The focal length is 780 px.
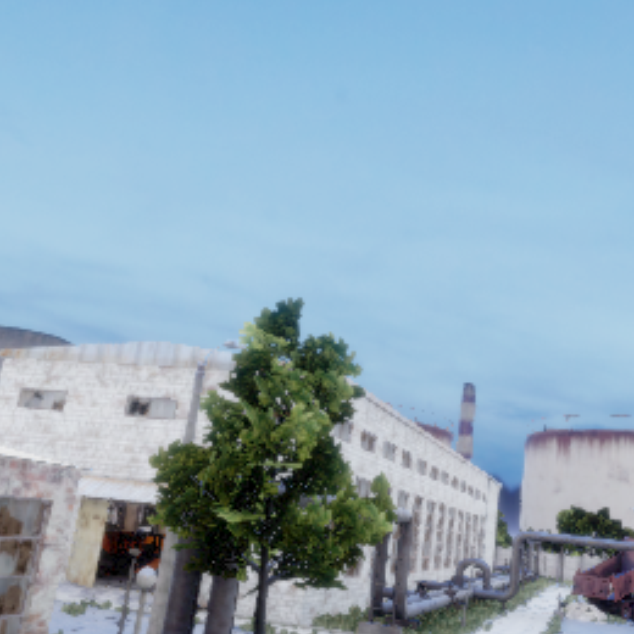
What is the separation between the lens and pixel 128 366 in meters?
40.6

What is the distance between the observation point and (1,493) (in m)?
15.9

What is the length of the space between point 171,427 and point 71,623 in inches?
458

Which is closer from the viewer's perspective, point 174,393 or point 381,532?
point 381,532

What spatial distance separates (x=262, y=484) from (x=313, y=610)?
72.6 feet

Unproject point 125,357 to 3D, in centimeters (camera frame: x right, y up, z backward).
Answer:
(-948, -212, -4045)

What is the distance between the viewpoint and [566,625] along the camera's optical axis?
46.4 metres

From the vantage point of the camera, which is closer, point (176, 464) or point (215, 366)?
point (176, 464)

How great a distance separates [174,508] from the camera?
16.1 m

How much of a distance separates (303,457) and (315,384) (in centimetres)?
200

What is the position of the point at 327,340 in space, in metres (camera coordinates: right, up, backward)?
(0.34, -0.60, -19.00)

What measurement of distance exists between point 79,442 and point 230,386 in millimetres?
24734

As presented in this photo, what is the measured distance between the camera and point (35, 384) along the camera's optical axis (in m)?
42.2

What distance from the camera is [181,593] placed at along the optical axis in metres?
18.1

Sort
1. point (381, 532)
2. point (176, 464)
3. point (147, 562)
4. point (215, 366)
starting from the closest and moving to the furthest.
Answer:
point (176, 464) < point (381, 532) < point (215, 366) < point (147, 562)

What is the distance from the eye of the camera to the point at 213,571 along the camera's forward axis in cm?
1637

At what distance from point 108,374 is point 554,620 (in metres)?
29.8

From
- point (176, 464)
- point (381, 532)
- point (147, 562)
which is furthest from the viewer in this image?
point (147, 562)

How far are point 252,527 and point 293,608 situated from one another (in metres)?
19.0

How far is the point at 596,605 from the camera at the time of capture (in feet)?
179

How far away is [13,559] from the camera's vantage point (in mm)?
17722

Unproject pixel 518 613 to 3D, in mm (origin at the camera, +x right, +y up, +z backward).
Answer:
(13640, -19972, -51089)

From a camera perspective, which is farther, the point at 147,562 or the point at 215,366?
the point at 147,562
